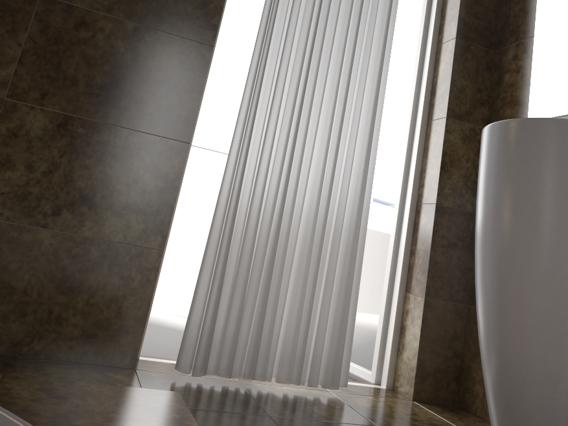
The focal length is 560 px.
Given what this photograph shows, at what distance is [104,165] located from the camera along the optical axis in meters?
1.82

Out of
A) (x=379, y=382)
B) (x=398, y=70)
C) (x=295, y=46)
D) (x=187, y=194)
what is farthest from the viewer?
(x=187, y=194)

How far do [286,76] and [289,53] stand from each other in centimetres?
9

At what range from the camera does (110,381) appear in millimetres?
1700

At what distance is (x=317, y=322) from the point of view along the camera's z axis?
2060 millimetres

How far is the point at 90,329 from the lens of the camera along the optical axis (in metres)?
1.83

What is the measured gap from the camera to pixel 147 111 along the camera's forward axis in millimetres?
1861

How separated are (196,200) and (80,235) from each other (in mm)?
2611

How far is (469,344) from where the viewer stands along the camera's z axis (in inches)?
89.0

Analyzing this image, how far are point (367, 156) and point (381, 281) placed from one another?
0.63 metres

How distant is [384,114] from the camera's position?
104 inches

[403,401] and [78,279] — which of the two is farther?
[403,401]

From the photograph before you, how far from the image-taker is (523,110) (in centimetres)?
213

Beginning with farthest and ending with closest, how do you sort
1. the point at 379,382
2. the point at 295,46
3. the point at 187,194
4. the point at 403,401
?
the point at 187,194 → the point at 379,382 → the point at 403,401 → the point at 295,46

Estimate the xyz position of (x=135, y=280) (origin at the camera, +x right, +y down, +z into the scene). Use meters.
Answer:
(-0.47, 0.20, 1.87)

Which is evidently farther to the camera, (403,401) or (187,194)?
(187,194)

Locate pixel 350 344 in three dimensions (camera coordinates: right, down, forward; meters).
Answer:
(0.23, 0.45, 2.10)

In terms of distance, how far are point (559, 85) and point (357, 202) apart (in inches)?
33.5

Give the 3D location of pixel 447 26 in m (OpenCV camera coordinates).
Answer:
(0.73, -0.82, 2.36)

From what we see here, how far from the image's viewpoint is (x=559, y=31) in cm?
199

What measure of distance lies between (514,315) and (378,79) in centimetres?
99

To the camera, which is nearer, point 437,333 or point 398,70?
point 437,333

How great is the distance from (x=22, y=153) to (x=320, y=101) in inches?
39.6
